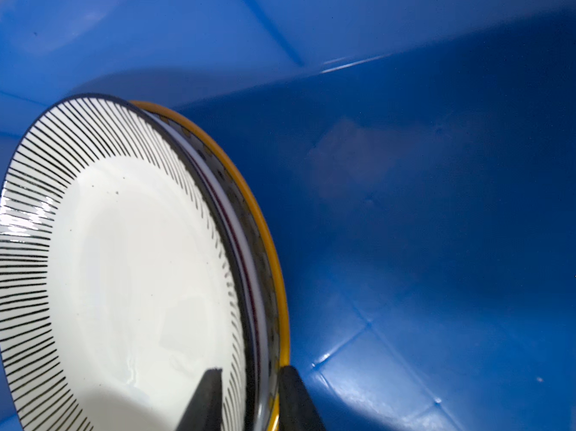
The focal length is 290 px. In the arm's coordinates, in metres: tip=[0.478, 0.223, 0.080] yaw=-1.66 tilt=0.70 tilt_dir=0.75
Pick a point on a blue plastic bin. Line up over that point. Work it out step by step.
Blue plastic bin: pixel (428, 108)
Spot straight below the gripper: (247, 383)
Offset right in the picture ~ 0.050 m
Offset up in the picture ~ 0.090 m
Picture right, in the arm's axes = (cos(yaw), sin(yaw)) = (cos(-1.66), sin(-1.66)) = (-0.089, -0.996)
Picture up, in the arm's axes = (-sin(yaw), cos(yaw)) = (0.996, -0.089)
Move = offset right * picture right + offset up * picture up = 0.050 * (-0.089, -0.996) + 0.090 * (0.996, -0.089) = (0.085, -0.058) m
Target = tip + move = (0.478, 0.223) + (0.085, -0.058) = (0.563, 0.165) m
Length of the move = sqrt(0.085**2 + (-0.058)**2) = 0.103 m
Already lined up (within 0.02 m)? 0.103 >= 0.02, so no
